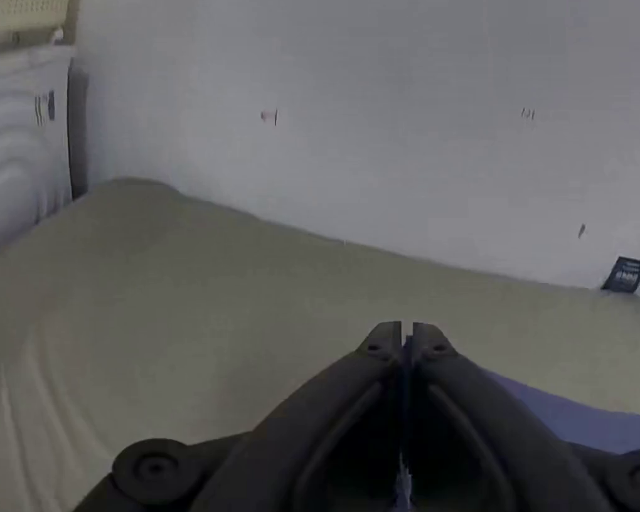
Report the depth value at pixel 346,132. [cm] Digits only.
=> 84.0
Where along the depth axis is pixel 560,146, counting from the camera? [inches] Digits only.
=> 30.1
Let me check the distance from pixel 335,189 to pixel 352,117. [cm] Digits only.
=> 19.9
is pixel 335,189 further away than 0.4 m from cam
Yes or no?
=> yes
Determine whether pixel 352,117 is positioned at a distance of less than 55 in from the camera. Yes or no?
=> yes
